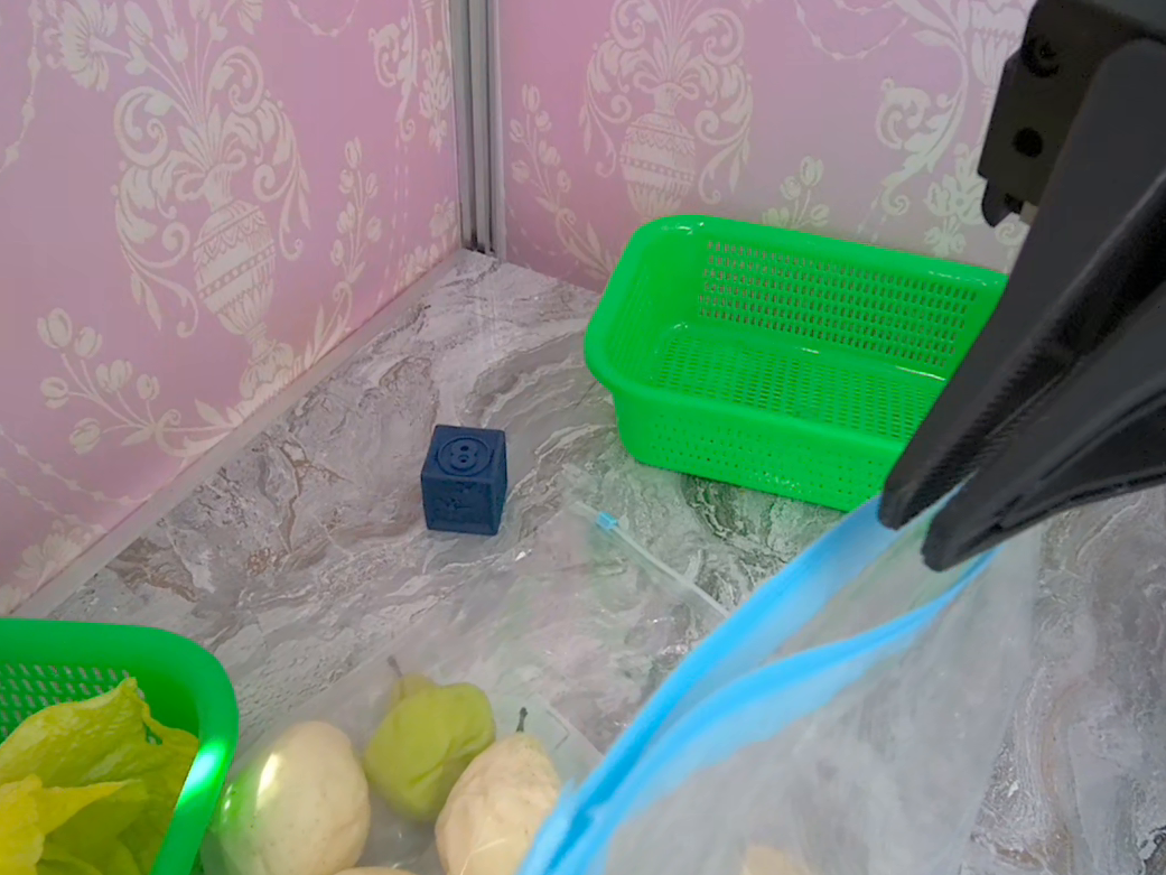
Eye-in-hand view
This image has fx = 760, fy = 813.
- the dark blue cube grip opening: 6.1cm.
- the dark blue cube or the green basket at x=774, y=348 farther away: The green basket.
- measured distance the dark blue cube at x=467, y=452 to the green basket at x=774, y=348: 34.1cm.
